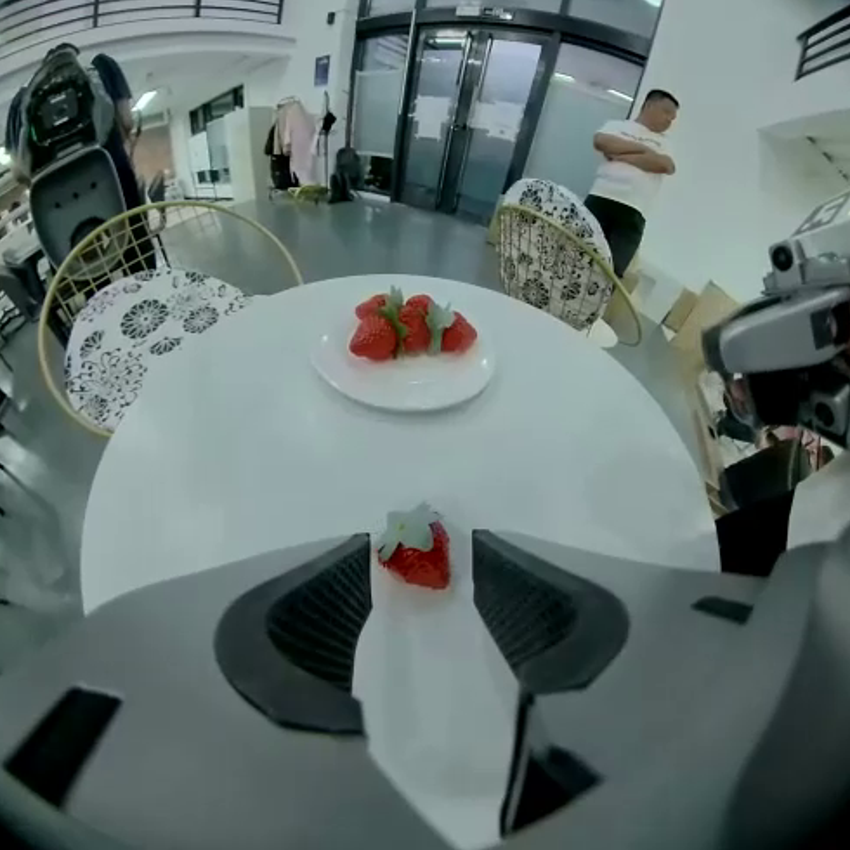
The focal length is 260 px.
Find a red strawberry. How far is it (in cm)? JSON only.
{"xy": [375, 337], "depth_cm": 18.4}
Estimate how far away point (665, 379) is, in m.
1.662
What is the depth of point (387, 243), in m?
2.210
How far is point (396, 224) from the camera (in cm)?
258.2
